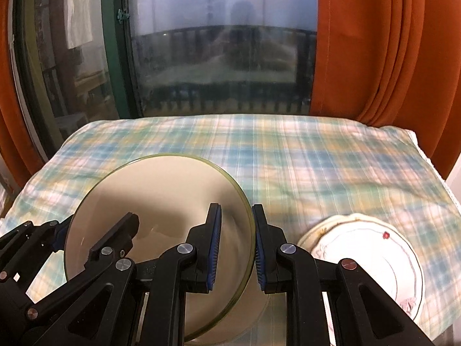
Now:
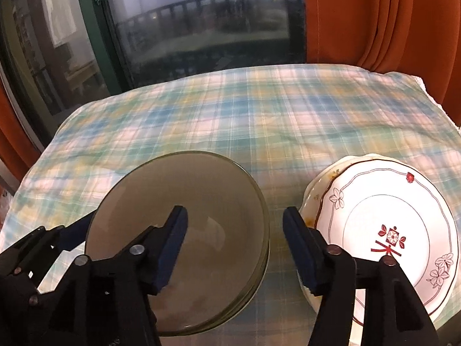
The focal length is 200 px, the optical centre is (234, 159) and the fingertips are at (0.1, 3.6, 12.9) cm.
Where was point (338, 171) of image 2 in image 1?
[326, 229]
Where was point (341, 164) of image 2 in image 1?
[328, 223]
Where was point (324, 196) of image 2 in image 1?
[312, 250]
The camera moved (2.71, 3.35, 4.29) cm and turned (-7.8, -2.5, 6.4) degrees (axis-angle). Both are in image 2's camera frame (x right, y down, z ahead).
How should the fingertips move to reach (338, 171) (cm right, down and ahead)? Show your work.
Same point in image 1: (326, 229)
Lens distortion: too large to triangulate
Depth by eye ~ 19.2 cm
Right of the camera ~ 11.0 cm
Down from the camera ~ 1.2 cm
From the fingertips = (right, down, depth) - fingertips = (11.0, 1.2, 19.2) - (0.1, 3.6, 12.9) = (10.9, -2.4, 6.3) cm
Between the fingers? no
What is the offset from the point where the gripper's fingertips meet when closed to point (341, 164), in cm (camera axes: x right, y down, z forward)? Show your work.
Same point in image 1: (328, 223)
Lens distortion: too large to triangulate
Depth by eye ~ 20.1 cm
Right of the camera ~ 11.9 cm
Down from the camera ~ 0.5 cm
From the fingertips = (right, down, depth) - fingertips = (11.9, 0.5, 20.1) - (0.1, 3.6, 12.9) = (11.8, -3.1, 7.2) cm
Between the fingers? no
